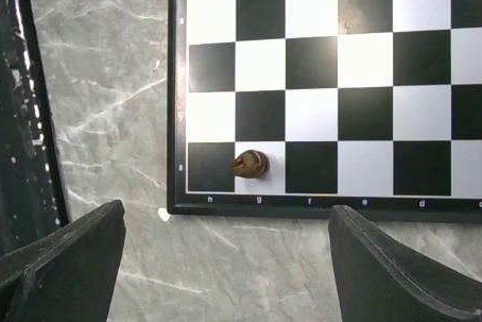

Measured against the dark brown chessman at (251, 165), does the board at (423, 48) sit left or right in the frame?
right
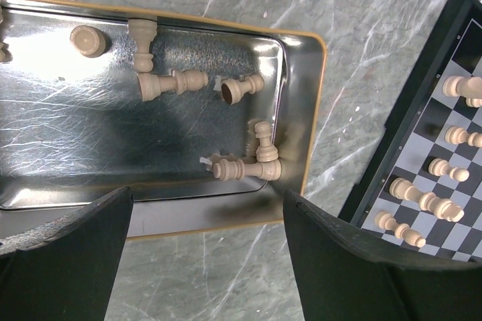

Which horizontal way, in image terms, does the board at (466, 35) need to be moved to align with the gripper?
left
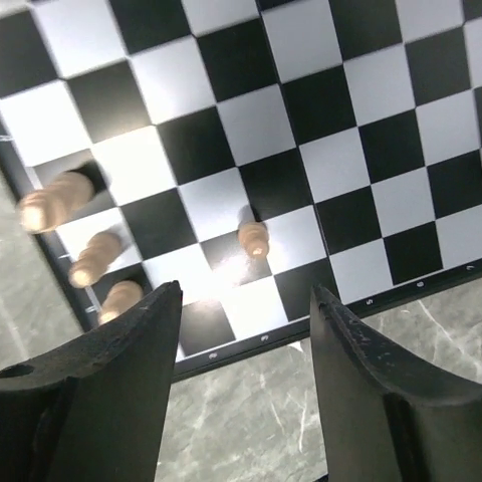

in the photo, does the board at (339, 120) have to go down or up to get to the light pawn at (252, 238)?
down
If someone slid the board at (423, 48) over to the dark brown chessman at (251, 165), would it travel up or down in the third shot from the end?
down
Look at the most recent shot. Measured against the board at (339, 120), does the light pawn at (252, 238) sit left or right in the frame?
left
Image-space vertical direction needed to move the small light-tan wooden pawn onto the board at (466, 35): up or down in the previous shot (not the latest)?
up
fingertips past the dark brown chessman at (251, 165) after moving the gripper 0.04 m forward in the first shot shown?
no
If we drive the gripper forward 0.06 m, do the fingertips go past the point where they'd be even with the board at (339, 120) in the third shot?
no
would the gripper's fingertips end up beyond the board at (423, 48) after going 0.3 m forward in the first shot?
yes
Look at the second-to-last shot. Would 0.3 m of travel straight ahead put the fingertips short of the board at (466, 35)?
no
